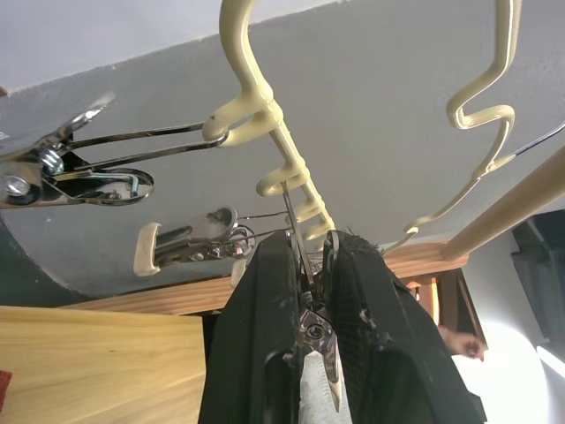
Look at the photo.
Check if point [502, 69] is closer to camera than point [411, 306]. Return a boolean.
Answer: false
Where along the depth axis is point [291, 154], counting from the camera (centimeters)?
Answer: 10.5 cm
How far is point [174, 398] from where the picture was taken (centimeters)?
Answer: 47.4 cm
